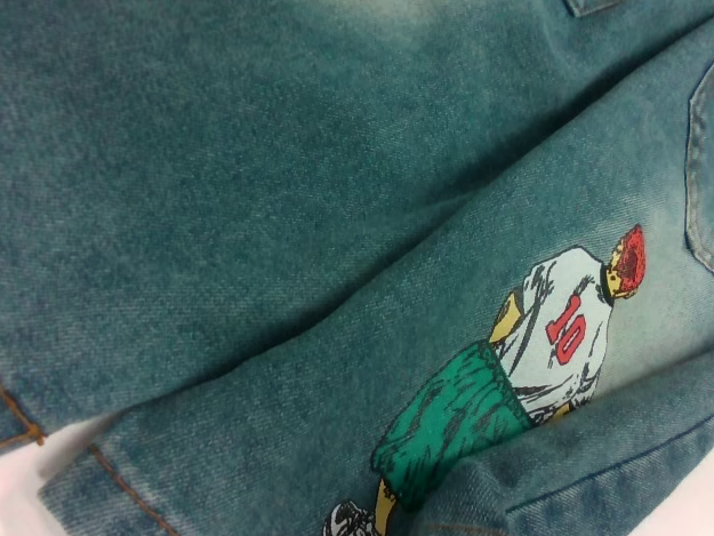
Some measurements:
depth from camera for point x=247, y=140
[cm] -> Approximately 20.6 cm.
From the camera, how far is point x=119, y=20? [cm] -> The depth is 19.0 cm.
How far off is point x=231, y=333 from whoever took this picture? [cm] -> I'd estimate 19.2 cm.
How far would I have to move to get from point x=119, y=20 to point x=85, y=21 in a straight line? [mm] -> ~9 mm
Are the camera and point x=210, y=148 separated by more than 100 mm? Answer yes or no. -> yes
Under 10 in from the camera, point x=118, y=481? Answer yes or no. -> yes
